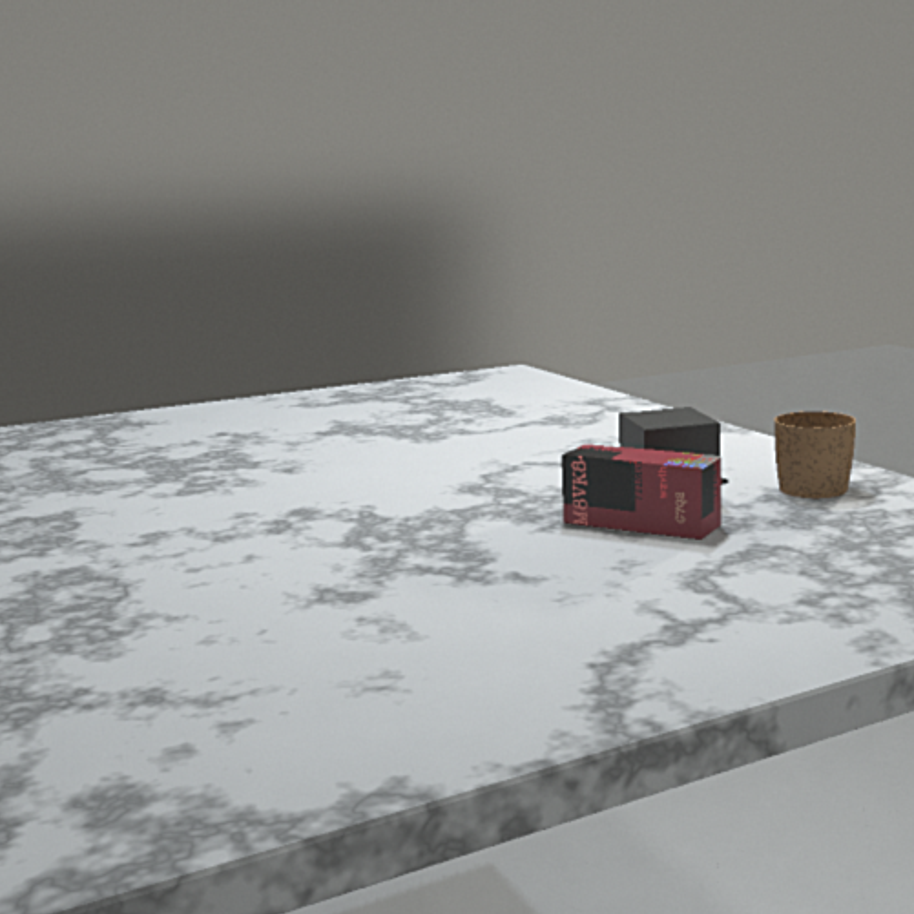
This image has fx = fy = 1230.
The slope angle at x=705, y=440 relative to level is 90 deg.
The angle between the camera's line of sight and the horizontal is 14 deg.
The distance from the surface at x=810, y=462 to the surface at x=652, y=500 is 147 mm.
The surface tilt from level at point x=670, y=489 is 90 deg.
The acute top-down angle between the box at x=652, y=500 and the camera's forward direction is 56 deg.
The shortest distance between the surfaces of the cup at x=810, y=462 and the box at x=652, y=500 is 92 mm.
